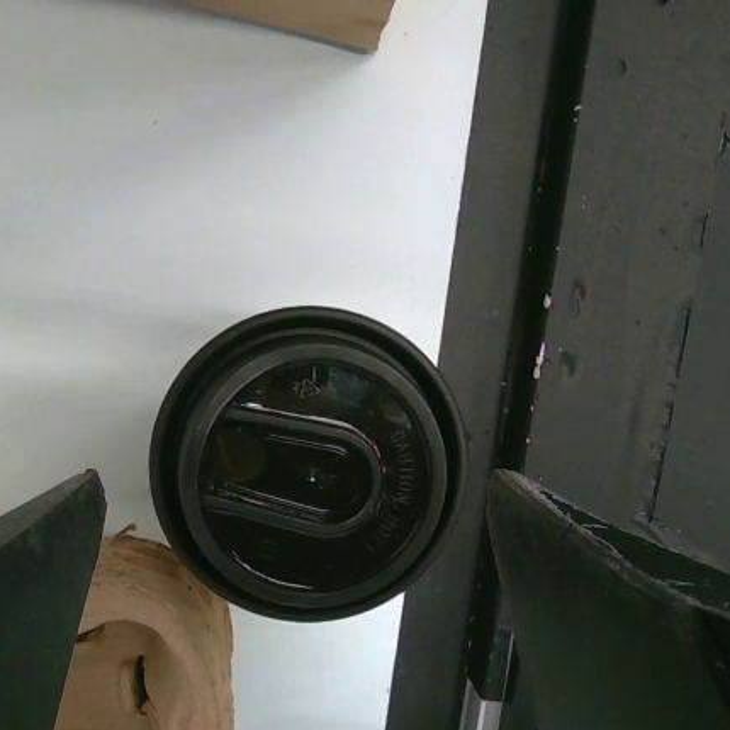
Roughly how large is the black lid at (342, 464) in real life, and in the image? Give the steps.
Real size ≈ 8.5 cm
Edges: (151, 464), (462, 464)
Size in pixels = 462 - 151 = 311 px
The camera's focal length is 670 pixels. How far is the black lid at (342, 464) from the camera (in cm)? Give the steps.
Distance from the camera = focal length · real size / size in pixels = 670 · 8.5 / 311 = 18.3 cm
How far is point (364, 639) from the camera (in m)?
0.289
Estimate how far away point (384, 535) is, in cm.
17.7
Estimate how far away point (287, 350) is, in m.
0.170
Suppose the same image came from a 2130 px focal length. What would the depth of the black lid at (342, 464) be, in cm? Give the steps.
Distance from the camera = focal length · real size / size in pixels = 2130 · 8.5 / 311 = 58.2 cm
